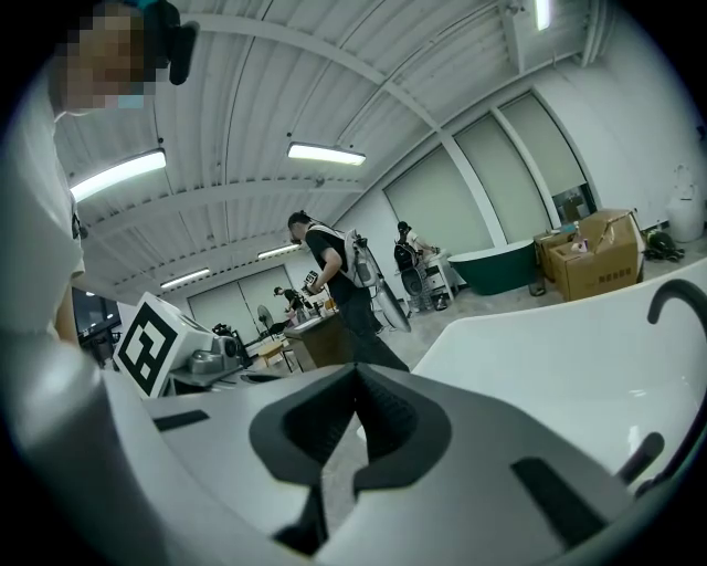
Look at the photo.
**the point at (291, 334) vs the point at (357, 212), which is further away**
the point at (357, 212)

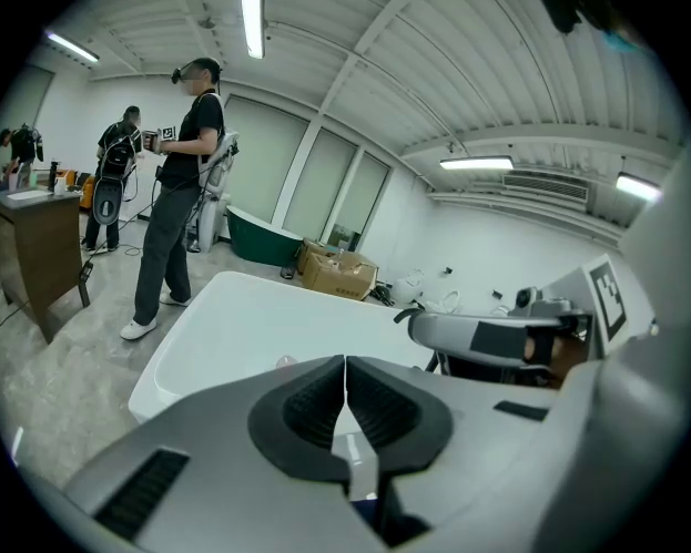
**the point at (338, 233) vs the point at (251, 254), which is further away**
the point at (338, 233)

